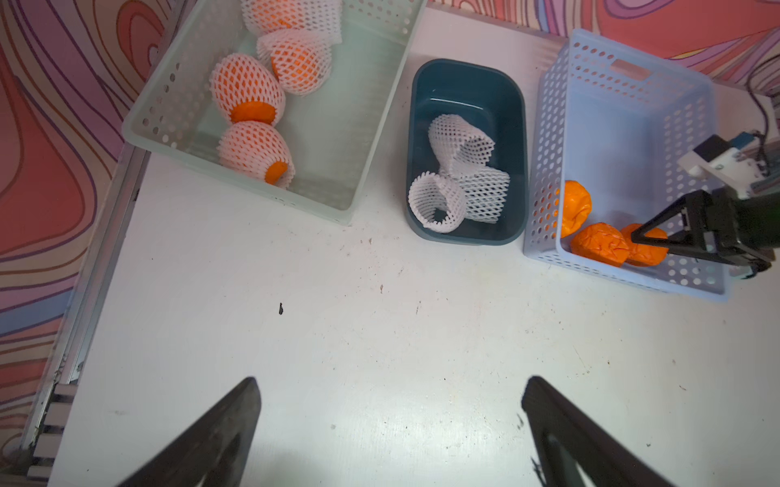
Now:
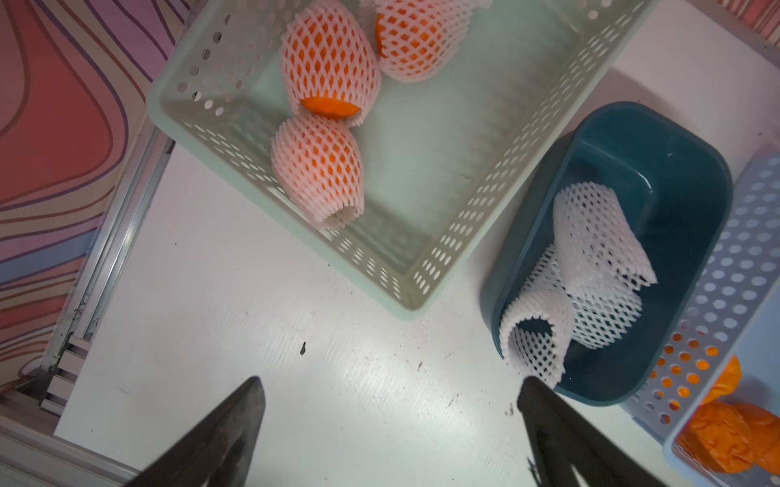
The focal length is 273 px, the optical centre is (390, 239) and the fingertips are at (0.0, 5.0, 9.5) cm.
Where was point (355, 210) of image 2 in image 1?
[289, 170]
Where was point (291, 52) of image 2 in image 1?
[218, 83]
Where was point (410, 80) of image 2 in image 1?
[304, 90]
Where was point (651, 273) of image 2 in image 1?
[486, 138]
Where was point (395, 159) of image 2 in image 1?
[312, 145]
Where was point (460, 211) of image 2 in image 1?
[360, 148]
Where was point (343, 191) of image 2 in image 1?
[274, 151]
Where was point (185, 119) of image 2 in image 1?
[153, 138]
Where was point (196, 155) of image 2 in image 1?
[167, 154]
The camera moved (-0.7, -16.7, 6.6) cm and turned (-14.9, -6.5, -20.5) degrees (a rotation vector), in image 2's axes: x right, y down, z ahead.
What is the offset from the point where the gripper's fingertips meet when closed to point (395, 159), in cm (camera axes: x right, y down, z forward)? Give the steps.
Same point in image 1: (312, 145)
Lens distortion: small
With the camera's turn undone = (312, 145) rotated by (14.9, 6.5, 20.5) degrees = (391, 40)
Parallax in y = 40 − 159 = -119 px
Pixels from centre = 40 − 239 = -199 px
Depth = (focal length × move down − pixels from centre × move ahead) / parallax = (273 × (-16.7) − (-199) × 6.6) / (-119) = (-4559.1 − (-1313.4)) / (-119) = -3245.7 / (-119) = 27.3 cm
Right of the camera ≈ 0.5 cm
Down from the camera ≈ -7.5 cm
From the fingertips = (right, down, depth) − fingertips = (0.5, -7.5, 27.3) − (0.0, 5.0, 9.5) = (0.5, -12.5, 17.8) cm
Is that point where the fingertips would close? no
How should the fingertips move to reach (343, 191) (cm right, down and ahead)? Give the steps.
Same point in image 1: (274, 151)
Lens distortion: small
With the camera's turn undone = (274, 151) rotated by (14.9, 6.5, 20.5) degrees = (350, 34)
Parallax in y = 34 − 191 = -157 px
Pixels from centre = 34 − 239 = -205 px
Depth = (focal length × move down − pixels from centre × move ahead) / parallax = (273 × (-16.7) − (-205) × 6.6) / (-157) = (-4559.1 − (-1353)) / (-157) = -3206.1 / (-157) = 20.4 cm
Right of the camera ≈ -3.5 cm
Down from the camera ≈ -3.4 cm
From the fingertips = (right, down, depth) − fingertips = (-3.5, -3.4, 20.4) − (0.0, 5.0, 9.5) = (-3.5, -8.4, 10.9) cm
Is that point where the fingertips would close? no
